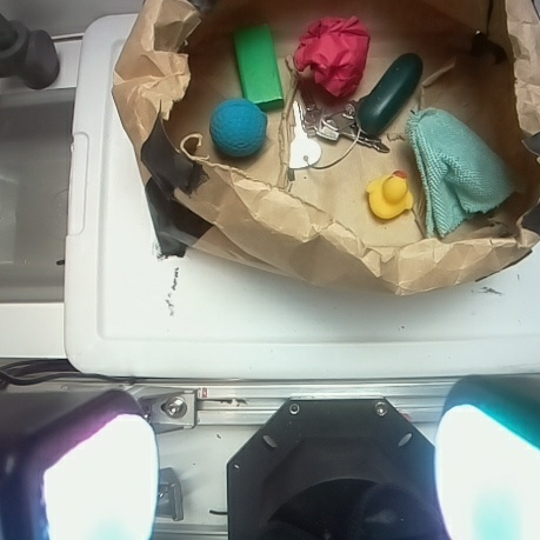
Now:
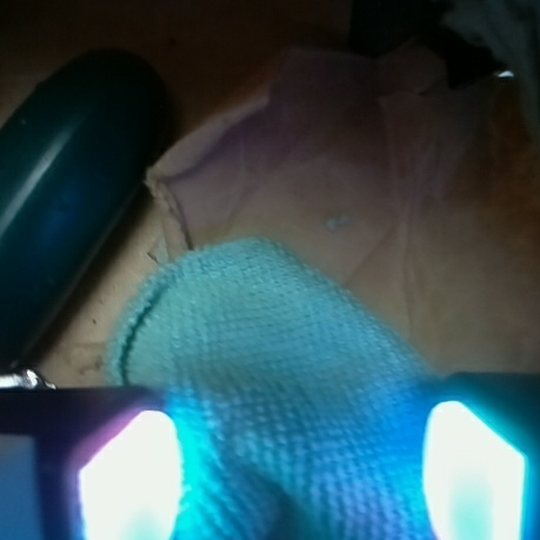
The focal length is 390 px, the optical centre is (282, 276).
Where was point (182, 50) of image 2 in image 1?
[421, 53]
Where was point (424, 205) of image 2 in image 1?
[492, 98]
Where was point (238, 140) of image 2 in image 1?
[441, 78]
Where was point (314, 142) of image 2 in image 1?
[460, 81]
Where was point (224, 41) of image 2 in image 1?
[433, 51]
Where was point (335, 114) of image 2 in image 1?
[467, 73]
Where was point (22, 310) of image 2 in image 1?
[391, 112]
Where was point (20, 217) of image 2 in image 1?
[397, 89]
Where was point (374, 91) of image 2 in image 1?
[479, 66]
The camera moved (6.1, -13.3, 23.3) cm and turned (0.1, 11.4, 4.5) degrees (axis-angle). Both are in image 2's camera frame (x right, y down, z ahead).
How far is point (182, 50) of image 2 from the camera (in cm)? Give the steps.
Same point in image 1: (421, 53)
Lens distortion: too large to triangulate
Depth by eye ≈ 9.1 cm
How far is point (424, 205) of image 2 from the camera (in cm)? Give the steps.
Same point in image 1: (492, 98)
Lens distortion: too large to triangulate
Depth by eye ≈ 8.8 cm
